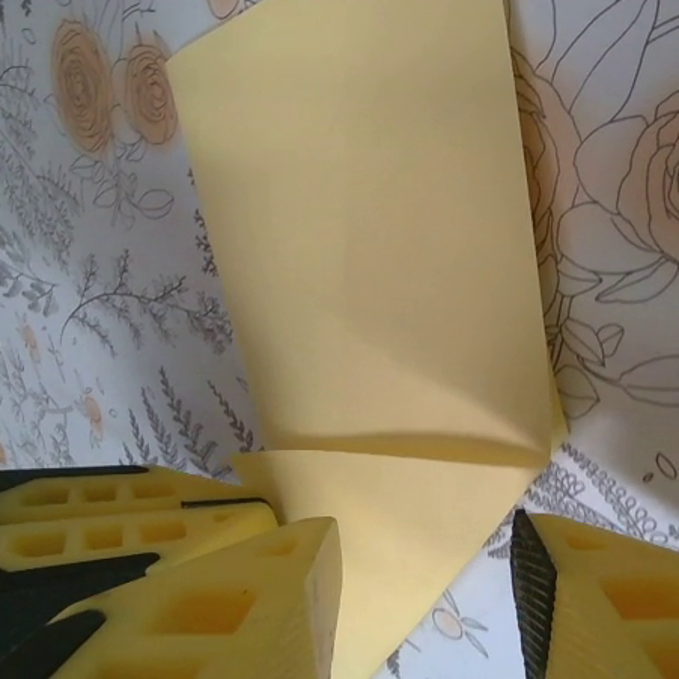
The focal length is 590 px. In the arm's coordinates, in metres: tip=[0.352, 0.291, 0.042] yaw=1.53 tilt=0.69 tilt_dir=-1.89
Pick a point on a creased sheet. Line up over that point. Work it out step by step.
Creased sheet: pixel (374, 243)
Spot straight below the gripper: (508, 477)
Offset right in the picture ≈ -0.033 m
Offset up in the picture ≈ 0.042 m
Picture right, in the arm's axes = (cos(yaw), sin(yaw)) = (cos(1.53), sin(1.53)) = (0.041, 0.999)
Picture up, in the arm's axes = (-sin(yaw), cos(yaw)) = (-0.999, 0.041)
Move = offset right × picture right + offset up × picture up = -0.033 × (0.041, 0.999) + 0.042 × (-0.999, 0.041) = (-0.043, -0.031) m
Target = tip + move = (0.352, 0.291) + (-0.043, -0.031) = (0.309, 0.260) m
Distance to move = √((-0.043)² + (-0.031)²) = 0.053 m
Lined up to begin with (within 0.02 m)? 0.053 ≥ 0.02, so no
